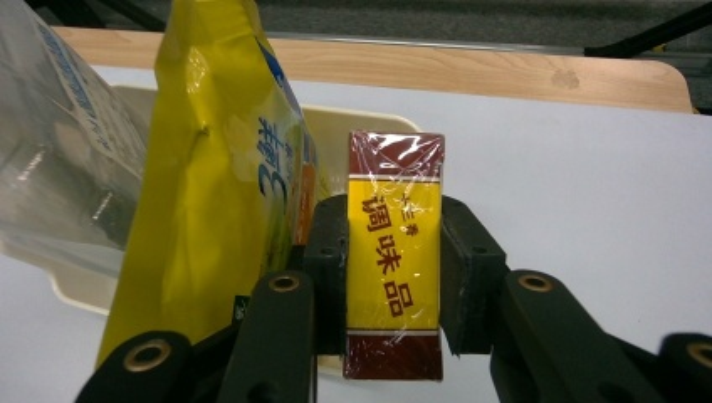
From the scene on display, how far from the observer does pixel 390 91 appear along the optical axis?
33.3 cm

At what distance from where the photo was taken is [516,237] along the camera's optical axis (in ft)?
0.877

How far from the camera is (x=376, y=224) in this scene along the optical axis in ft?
0.301

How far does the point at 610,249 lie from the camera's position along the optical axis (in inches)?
10.12

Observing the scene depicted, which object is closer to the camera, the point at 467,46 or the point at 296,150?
the point at 296,150

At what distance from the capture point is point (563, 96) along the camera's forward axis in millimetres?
336

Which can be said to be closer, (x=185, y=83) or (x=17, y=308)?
(x=185, y=83)

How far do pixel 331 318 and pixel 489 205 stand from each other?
0.230m

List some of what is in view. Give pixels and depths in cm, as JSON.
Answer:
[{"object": "yellow bag", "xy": [219, 183], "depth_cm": 8.6}]

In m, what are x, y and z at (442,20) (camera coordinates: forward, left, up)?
(1.199, -0.288, 0.595)

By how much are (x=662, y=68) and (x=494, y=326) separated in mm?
396

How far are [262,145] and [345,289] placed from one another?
0.183 feet

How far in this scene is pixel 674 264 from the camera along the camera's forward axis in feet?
0.816

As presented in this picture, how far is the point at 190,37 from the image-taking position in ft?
0.298

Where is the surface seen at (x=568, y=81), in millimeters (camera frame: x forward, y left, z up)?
(342, -201, 113)

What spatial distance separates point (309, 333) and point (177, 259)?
0.122 ft

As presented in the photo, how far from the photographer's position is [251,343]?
5.5cm

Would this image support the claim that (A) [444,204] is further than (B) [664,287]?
No
